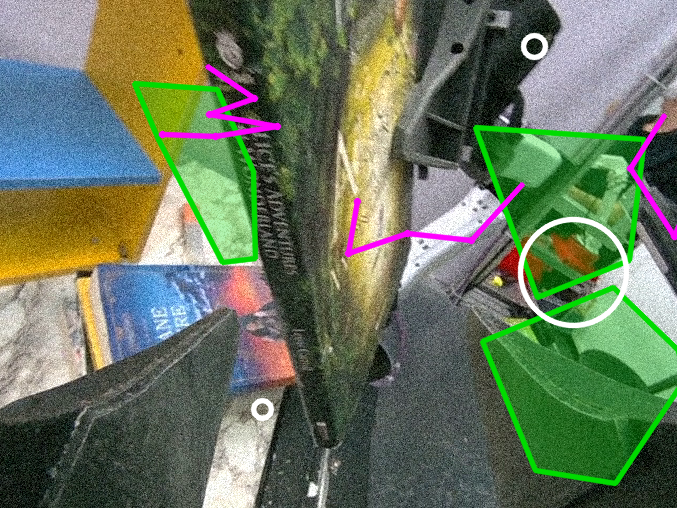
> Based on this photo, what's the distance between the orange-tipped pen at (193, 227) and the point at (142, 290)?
Approximately 235 millimeters
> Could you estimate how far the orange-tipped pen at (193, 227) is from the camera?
Approximately 686 millimeters
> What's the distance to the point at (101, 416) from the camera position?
Approximately 75 millimeters
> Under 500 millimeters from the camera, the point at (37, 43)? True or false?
False
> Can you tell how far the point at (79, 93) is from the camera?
Approximately 549 millimeters
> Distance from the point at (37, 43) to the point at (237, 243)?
Approximately 461 millimeters
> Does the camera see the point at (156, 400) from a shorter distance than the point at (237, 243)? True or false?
True
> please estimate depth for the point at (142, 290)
Approximately 465 millimeters
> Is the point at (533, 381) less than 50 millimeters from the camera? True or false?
False
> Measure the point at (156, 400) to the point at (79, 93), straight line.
Approximately 567 millimeters
